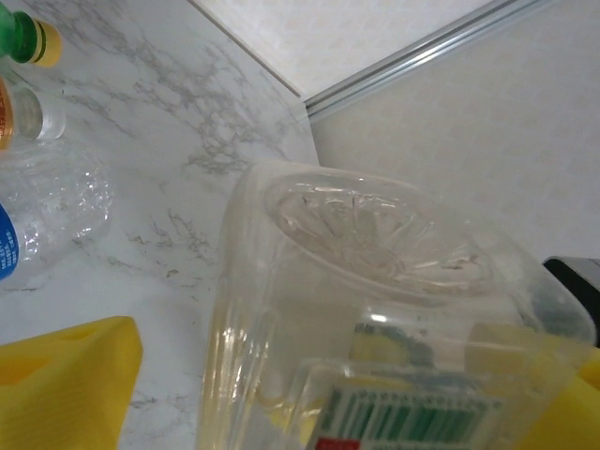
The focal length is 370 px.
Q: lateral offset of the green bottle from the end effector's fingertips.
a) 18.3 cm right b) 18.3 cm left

b

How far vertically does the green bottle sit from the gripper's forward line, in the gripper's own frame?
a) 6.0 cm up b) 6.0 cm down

a

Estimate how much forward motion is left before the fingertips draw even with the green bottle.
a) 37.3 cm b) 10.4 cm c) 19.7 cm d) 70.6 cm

c

